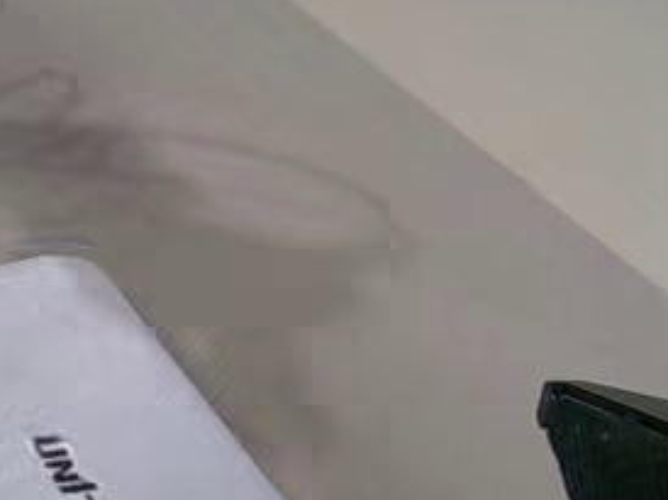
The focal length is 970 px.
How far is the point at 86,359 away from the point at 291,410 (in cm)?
6.4

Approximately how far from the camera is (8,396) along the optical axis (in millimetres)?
239

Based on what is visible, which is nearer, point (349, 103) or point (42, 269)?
point (42, 269)

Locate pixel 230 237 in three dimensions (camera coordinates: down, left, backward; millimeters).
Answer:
(-4, 39, -363)

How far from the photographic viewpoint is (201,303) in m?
0.326

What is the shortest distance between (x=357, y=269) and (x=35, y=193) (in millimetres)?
129

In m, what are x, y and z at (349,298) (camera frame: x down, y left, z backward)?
(0.017, -0.005, -0.340)

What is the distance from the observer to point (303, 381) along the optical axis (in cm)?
29.7

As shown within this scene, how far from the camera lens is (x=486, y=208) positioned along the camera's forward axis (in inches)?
16.03

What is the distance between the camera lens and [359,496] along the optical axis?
0.259 metres

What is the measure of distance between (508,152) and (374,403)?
192 millimetres

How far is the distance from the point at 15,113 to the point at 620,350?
267mm

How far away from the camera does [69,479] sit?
0.221 m

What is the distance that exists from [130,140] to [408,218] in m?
0.124

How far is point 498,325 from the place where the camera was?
340 millimetres

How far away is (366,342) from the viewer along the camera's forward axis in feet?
1.044

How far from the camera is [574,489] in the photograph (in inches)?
4.03

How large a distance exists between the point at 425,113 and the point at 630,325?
0.527 feet

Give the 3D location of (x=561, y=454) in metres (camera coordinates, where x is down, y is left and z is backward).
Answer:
(0.022, -0.024, -0.105)
